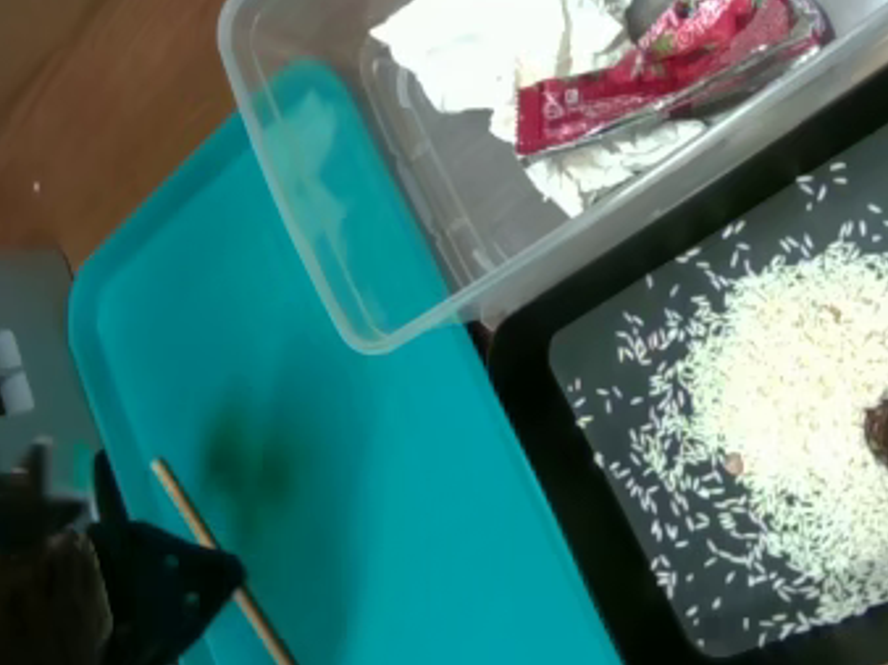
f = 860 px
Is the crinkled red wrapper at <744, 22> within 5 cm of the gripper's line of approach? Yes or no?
no
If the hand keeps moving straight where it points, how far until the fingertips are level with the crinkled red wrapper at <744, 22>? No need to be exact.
0.29 m
